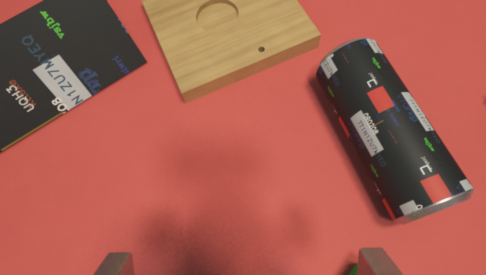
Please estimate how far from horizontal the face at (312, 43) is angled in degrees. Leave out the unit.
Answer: 90
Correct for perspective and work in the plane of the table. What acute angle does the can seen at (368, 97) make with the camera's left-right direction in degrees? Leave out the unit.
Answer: 70
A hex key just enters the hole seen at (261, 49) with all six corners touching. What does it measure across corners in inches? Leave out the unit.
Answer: 0.2
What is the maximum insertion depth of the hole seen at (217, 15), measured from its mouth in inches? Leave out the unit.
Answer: 0.2
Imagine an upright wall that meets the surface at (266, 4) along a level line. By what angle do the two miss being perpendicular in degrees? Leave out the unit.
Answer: 0
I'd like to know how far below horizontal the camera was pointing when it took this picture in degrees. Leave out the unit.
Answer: 67
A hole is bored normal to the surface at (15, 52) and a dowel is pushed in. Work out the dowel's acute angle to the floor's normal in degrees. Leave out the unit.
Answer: 50
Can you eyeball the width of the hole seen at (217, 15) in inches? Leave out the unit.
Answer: 1.6
